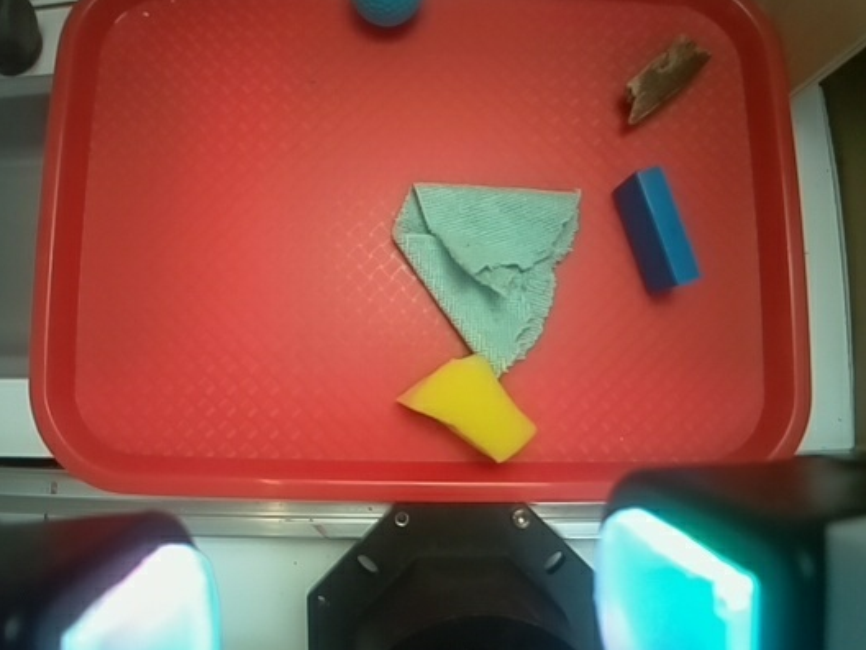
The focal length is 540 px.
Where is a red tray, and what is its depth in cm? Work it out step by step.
Location: (233, 327)
Opposite edges: (41, 228), (799, 228)
Span in the image = 799 - 41 = 758 px
Actual span: about 40.5 cm
Depth = focal length * actual span / span in the image = 540 * 40.5 / 758 = 28.9 cm
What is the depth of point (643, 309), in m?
0.290
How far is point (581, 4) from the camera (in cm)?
30.2
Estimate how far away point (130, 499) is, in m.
0.281
